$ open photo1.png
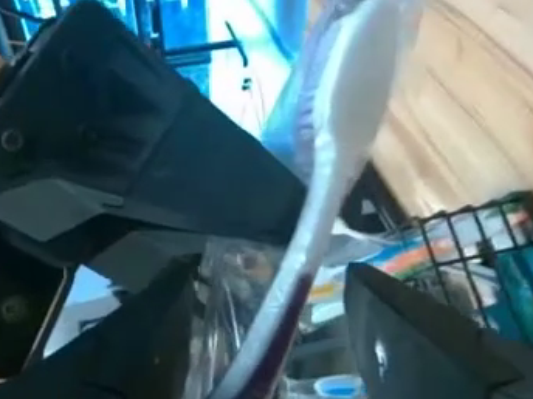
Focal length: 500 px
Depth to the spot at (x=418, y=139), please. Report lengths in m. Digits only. 0.55
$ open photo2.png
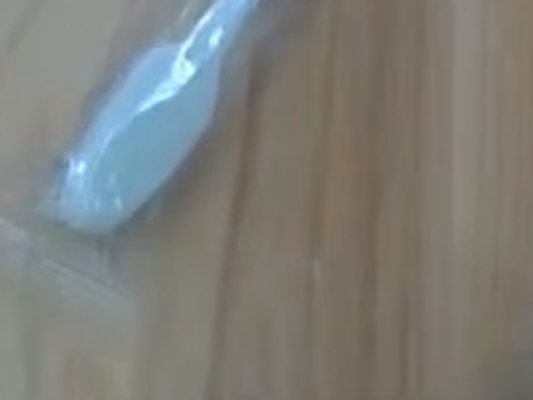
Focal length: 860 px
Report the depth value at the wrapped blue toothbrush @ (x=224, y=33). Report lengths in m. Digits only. 0.14
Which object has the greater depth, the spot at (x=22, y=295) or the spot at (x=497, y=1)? spot at (x=497, y=1)
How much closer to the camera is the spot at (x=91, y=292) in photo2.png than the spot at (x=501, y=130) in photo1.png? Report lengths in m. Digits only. 0.30
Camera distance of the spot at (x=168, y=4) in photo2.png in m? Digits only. 0.16
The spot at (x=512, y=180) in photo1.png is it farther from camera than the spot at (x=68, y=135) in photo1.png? Yes.
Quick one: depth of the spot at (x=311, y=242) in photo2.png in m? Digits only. 0.13
